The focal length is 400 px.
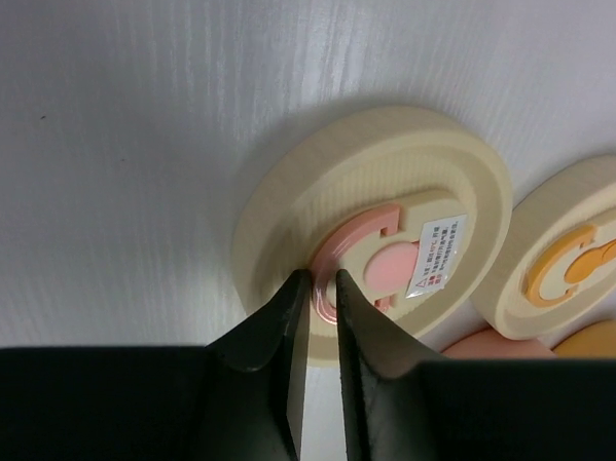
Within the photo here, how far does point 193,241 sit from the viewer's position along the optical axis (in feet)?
0.454

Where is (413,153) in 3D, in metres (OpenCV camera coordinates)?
(0.036, -0.026, 0.136)

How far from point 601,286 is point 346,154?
22.0 cm

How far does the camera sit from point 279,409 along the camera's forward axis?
61 mm

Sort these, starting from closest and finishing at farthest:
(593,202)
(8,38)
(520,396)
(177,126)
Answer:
(520,396) → (8,38) → (177,126) → (593,202)

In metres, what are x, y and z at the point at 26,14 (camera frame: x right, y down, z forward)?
(-0.062, -0.048, 0.089)

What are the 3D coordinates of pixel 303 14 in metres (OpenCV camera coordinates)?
(-0.001, -0.059, 0.109)

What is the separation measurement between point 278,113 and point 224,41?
1.01 inches

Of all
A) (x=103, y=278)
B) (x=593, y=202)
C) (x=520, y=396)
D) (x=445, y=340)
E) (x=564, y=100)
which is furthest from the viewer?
(x=445, y=340)

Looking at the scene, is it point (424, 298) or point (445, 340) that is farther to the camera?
point (445, 340)

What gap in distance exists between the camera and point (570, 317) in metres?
0.252

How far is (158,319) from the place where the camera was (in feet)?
0.502

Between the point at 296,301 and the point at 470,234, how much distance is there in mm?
96

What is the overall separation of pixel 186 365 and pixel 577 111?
0.197 meters

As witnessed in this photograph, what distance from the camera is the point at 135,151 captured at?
114 mm

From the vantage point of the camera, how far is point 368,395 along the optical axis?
4.6 centimetres

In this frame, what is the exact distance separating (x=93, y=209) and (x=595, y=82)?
0.649ft

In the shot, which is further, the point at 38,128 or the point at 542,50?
the point at 542,50

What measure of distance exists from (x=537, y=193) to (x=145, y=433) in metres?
0.205

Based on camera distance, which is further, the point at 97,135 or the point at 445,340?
the point at 445,340

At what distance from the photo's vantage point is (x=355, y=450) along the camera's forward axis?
2.70 inches

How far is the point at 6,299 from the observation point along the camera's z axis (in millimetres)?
126

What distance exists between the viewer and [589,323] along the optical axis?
31.9 centimetres
